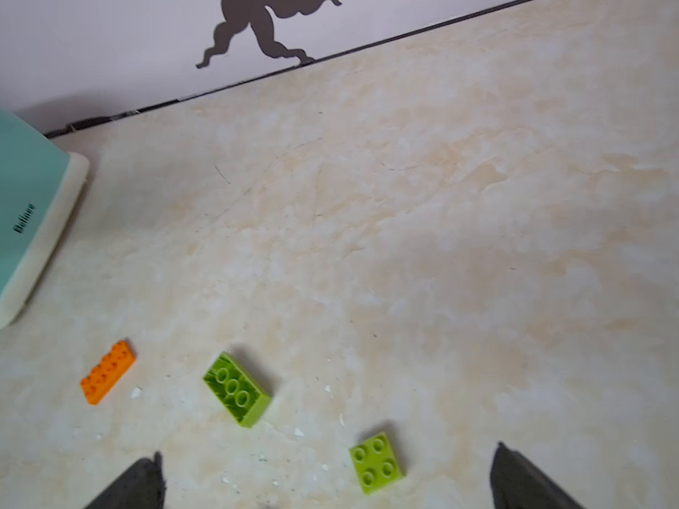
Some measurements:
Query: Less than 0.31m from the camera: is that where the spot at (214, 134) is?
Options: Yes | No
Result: No
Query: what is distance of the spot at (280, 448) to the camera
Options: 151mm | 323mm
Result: 323mm
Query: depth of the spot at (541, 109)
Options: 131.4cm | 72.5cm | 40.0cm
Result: 40.0cm
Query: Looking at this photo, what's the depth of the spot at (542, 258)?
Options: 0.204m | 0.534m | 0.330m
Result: 0.330m
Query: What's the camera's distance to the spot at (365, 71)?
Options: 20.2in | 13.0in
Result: 20.2in
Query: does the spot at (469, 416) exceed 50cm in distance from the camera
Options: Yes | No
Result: No
